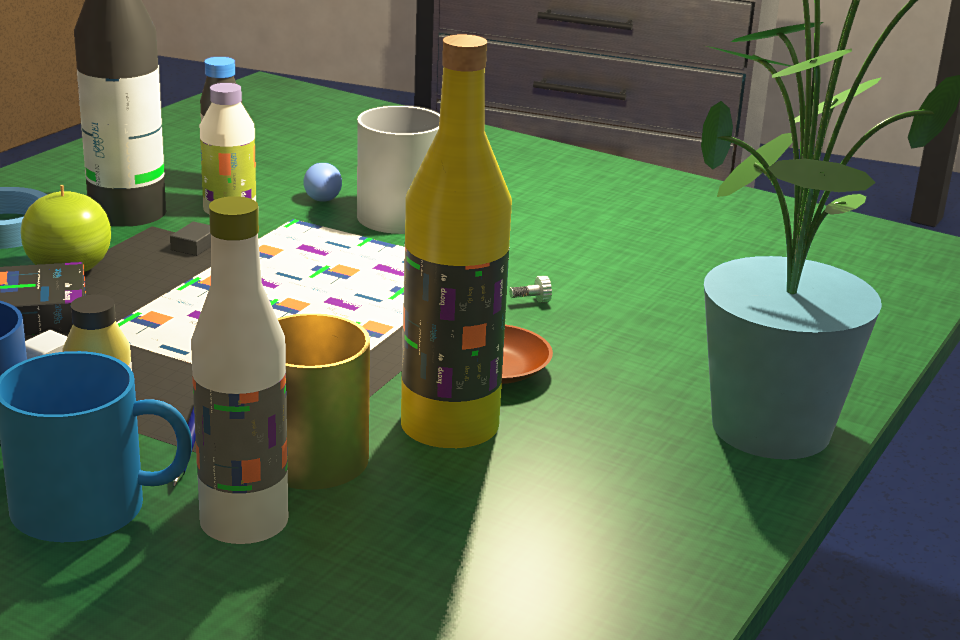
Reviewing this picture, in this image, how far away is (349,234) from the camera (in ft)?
4.763

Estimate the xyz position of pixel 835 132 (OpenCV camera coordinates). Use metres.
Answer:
(0.248, -0.131, 1.029)

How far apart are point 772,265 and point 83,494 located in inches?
21.24

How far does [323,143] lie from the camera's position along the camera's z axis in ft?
5.517

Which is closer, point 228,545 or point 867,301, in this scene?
point 228,545

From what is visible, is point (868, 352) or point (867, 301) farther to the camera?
point (868, 352)

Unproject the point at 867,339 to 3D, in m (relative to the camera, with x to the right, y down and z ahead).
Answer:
(0.283, 0.014, 1.079)

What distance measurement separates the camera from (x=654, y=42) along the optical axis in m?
2.442

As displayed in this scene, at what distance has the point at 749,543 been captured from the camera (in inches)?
39.76

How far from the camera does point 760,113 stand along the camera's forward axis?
265.1 centimetres

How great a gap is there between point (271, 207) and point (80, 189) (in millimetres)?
203

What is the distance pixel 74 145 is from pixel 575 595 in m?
0.938

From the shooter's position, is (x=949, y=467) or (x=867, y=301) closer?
(x=867, y=301)

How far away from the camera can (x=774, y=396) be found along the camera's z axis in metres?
1.077

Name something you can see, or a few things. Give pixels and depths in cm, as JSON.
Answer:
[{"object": "bottle", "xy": [456, 267], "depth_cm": 103.7}, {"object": "bolt", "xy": [535, 290], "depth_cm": 132.4}]

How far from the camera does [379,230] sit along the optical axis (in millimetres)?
1462

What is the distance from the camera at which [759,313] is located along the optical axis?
41.87 inches

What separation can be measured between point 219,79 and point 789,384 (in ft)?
2.321
